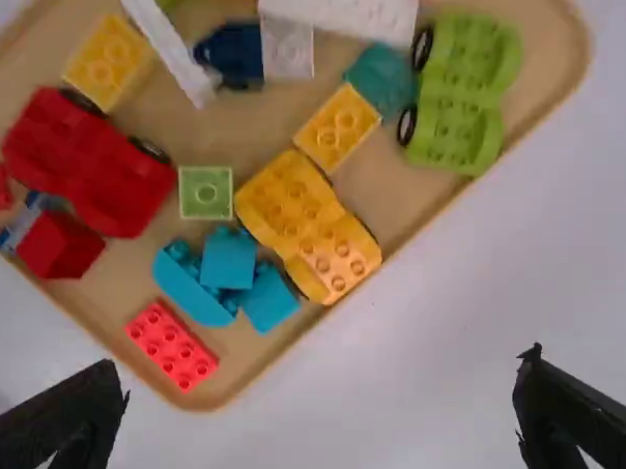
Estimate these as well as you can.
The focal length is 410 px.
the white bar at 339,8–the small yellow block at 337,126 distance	2.7 inches
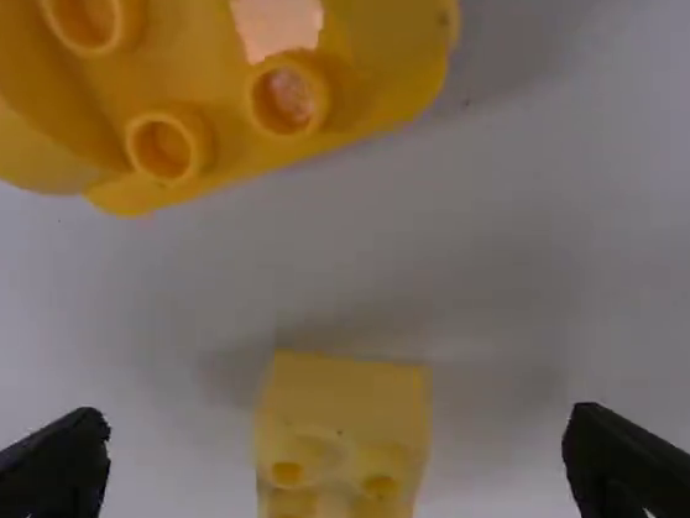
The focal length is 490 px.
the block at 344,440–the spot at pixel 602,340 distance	2.1 inches
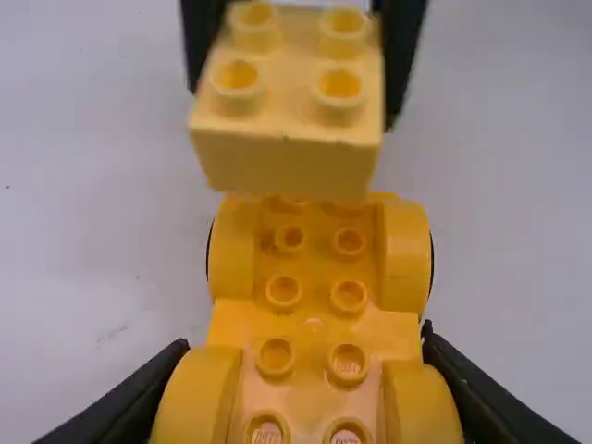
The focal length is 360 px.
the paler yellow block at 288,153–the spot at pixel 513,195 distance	4.6 inches
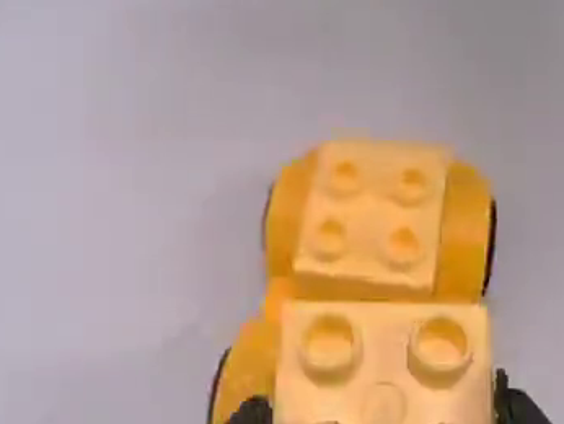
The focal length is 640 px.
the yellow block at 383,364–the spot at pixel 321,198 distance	2.5 inches
